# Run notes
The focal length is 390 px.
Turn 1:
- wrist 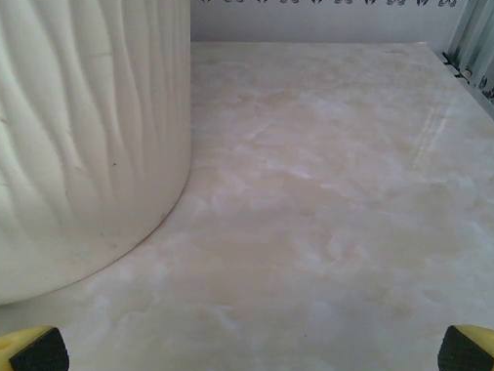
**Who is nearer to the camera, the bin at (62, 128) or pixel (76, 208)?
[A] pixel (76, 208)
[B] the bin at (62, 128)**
[B] the bin at (62, 128)

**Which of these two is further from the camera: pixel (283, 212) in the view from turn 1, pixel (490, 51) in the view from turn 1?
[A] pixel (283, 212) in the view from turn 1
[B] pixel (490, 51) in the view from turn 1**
[B] pixel (490, 51) in the view from turn 1

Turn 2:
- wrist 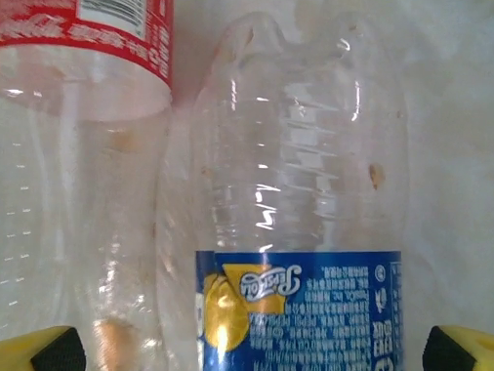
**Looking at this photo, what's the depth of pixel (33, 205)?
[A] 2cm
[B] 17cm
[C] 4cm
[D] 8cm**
[B] 17cm

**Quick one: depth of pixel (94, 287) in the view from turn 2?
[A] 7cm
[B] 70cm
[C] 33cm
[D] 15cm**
[D] 15cm

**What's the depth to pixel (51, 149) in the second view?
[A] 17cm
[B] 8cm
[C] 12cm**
[A] 17cm

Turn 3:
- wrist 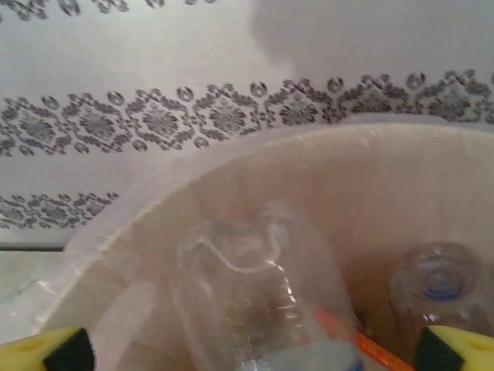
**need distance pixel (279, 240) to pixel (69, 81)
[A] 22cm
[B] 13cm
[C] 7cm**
[A] 22cm

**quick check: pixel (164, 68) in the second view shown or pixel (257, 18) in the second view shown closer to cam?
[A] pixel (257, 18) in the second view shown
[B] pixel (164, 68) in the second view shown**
[B] pixel (164, 68) in the second view shown

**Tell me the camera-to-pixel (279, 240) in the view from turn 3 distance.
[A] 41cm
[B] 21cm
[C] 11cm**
[B] 21cm

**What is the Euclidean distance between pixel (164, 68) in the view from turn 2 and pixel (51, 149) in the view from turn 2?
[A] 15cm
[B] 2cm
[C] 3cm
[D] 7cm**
[D] 7cm

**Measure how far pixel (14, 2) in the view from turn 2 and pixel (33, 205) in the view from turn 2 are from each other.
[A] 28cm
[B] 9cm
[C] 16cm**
[B] 9cm

